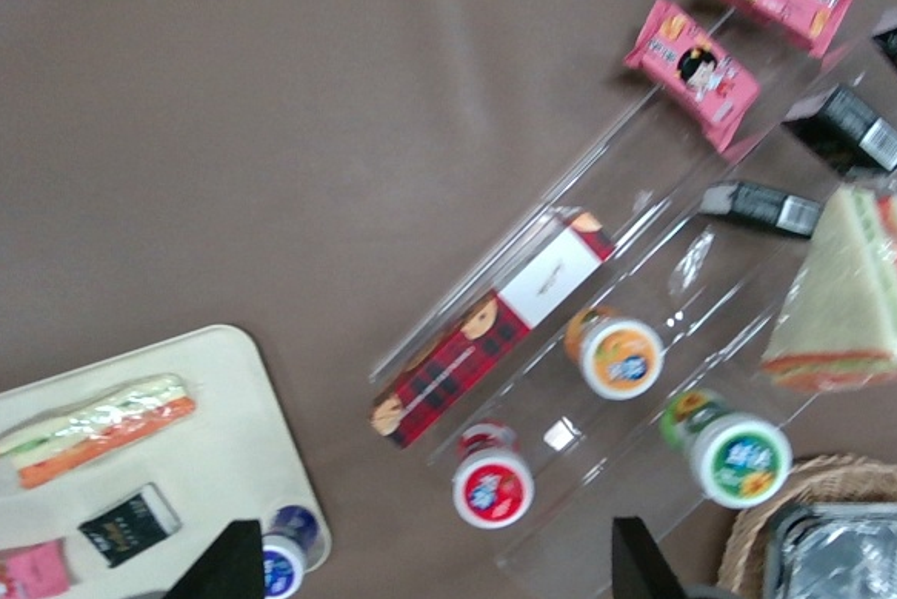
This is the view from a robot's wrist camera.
Prompt: I'm trying to aim at the sandwich at (862, 319) — tell me the sideways and up/down shift. Reply in plain English.
Response: Getting the TCP in line with the sandwich at (862, 319) takes 23.3 cm right and 2.9 cm up.

Prompt: Tell me whether the jaws would still fall short of the sandwich at (862, 319) once pushed 30 cm along their axis. Reply YES or NO.
Response: NO

